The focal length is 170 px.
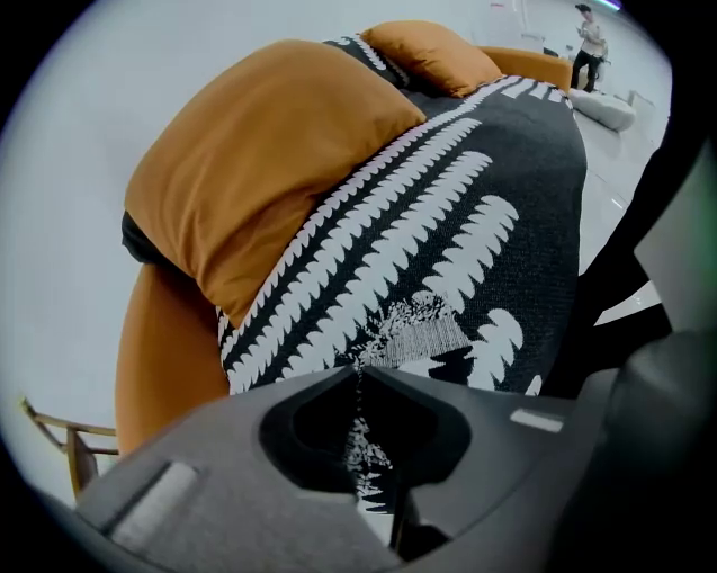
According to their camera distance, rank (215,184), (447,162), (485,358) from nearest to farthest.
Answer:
(485,358), (215,184), (447,162)

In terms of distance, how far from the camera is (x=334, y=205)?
0.765 ft

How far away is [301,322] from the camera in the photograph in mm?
186

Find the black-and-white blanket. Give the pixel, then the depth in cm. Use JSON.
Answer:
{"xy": [449, 225], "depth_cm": 16.1}

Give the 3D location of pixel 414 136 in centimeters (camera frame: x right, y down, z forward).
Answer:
(10.2, -27.2, 23.8)

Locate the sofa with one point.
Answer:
(169,360)

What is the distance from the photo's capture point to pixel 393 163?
0.229 m

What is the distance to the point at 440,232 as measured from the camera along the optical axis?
0.162 meters

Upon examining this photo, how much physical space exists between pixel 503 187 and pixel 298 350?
1.013 feet

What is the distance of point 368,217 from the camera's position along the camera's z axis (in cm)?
20.2

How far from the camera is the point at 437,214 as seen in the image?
171 mm

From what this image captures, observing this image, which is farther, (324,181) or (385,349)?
(324,181)

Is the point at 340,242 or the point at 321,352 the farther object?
the point at 340,242

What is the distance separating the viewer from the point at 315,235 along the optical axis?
223 millimetres

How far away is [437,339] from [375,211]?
16.3cm

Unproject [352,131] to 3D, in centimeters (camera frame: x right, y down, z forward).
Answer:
(-0.9, -23.2, 20.0)

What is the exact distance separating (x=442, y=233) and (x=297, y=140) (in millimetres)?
218

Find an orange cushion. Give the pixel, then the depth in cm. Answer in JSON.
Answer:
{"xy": [281, 146], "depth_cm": 17.0}

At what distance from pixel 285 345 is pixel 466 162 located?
33.7 centimetres

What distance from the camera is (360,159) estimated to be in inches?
9.27
